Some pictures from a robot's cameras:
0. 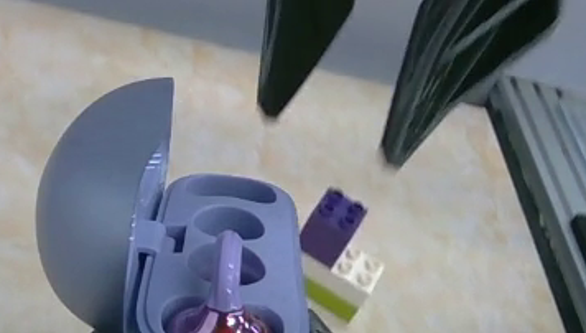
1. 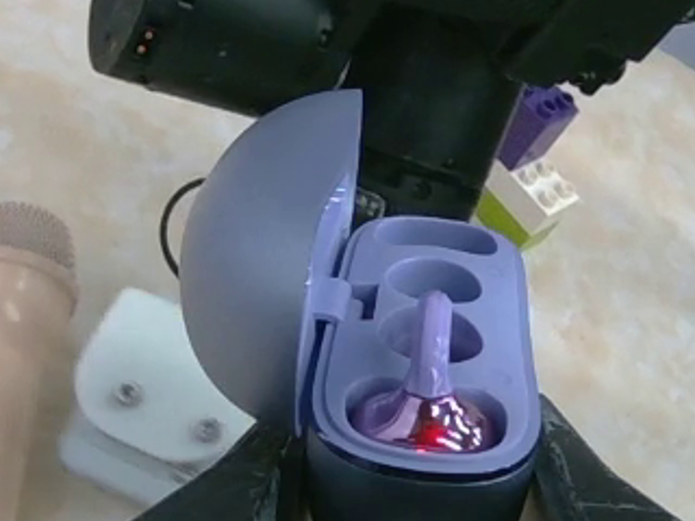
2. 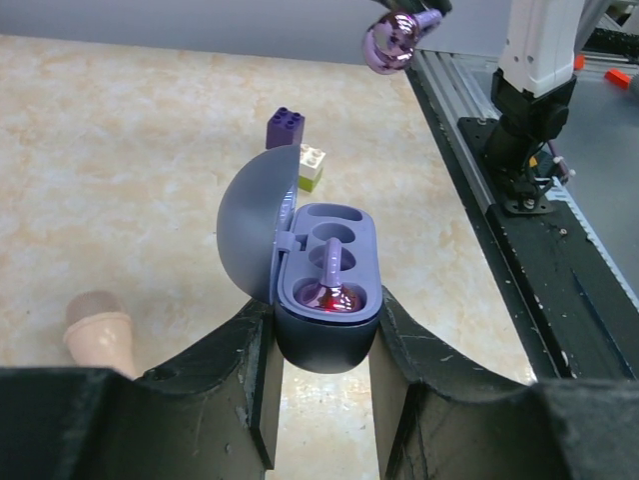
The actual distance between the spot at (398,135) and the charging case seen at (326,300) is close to 0.55 meters.
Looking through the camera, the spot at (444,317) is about 0.43 meters away.
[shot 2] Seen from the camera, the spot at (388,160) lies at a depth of 0.58 meters.
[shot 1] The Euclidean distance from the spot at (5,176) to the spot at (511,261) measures 0.34 meters.
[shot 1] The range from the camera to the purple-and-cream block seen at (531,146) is 0.49 meters.
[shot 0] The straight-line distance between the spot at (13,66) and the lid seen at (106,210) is 0.54 meters.
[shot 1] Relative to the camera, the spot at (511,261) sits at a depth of 0.14 meters.
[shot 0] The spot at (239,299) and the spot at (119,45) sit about 0.60 meters from each other.
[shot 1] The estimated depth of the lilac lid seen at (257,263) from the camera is 0.12 meters.
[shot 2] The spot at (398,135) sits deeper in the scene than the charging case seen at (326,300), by 0.52 meters.
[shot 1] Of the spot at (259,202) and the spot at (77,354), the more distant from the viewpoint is the spot at (77,354).
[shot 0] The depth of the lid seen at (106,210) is 0.11 meters.
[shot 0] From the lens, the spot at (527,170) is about 0.76 meters away.
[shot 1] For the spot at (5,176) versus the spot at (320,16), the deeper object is the spot at (5,176).
